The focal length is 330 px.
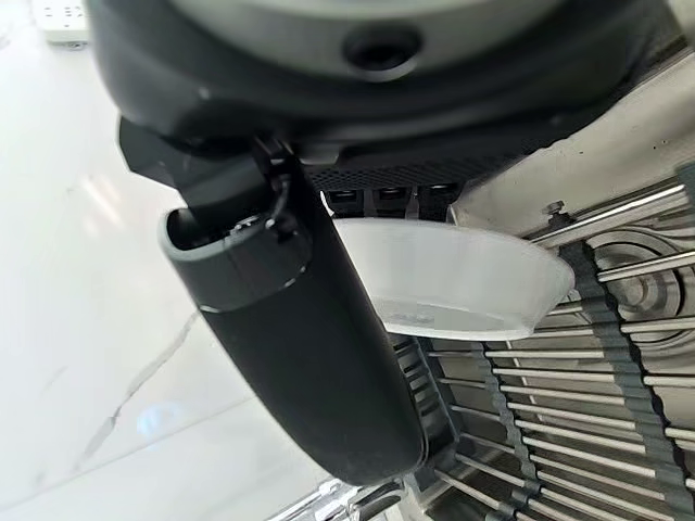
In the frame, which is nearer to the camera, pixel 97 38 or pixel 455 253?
pixel 97 38

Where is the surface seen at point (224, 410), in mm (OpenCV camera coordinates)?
(-152, 171, 404)

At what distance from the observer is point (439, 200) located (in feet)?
0.381

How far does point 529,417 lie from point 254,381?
29.3cm

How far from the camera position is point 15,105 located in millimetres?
400

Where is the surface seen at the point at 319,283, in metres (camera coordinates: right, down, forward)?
(-0.005, 0.002, 0.055)

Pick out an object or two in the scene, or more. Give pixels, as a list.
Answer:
- dish (451, 279)

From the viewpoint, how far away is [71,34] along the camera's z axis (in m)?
0.427

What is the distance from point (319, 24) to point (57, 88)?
575 mm

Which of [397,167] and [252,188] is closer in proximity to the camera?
[252,188]

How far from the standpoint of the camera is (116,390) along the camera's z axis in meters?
0.373

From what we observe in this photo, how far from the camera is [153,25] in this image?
39 millimetres

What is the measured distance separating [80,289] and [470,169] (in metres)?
0.461

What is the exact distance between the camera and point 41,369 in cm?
35.4

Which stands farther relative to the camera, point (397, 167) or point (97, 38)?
point (397, 167)

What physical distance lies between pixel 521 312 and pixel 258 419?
37.4 centimetres

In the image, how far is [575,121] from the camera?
5.2 centimetres

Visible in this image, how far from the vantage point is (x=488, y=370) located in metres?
0.300
